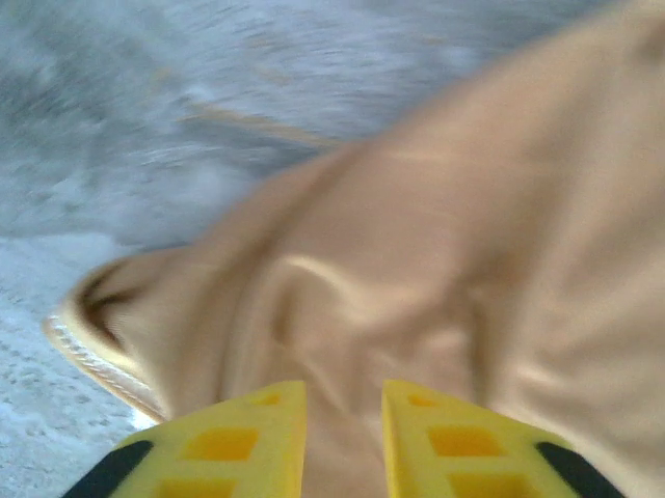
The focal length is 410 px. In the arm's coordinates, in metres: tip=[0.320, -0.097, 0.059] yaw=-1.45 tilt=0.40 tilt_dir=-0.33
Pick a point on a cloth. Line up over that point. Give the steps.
Cloth: pixel (470, 253)
Where the gripper would land: (319, 343)
Offset right in the image ≈ 0.053 m
Offset up in the image ≈ 0.030 m
Image right, in the arm's axes = (cos(yaw), sin(yaw)) = (cos(-1.45), sin(-1.45)) = (0.121, -0.993)
Image up, in the arm's axes = (-sin(yaw), cos(yaw)) = (0.993, 0.121)
Move = offset right × image right + offset up × image up = 0.053 × (0.121, -0.993) + 0.030 × (0.993, 0.121) = (0.036, -0.049) m
Target = tip + move = (0.320, -0.097) + (0.036, -0.049) = (0.356, -0.146) m
Length of the move = √(0.036² + (-0.049)²) = 0.061 m
Lined up already (within 0.02 m)? 0.061 ≥ 0.02, so no
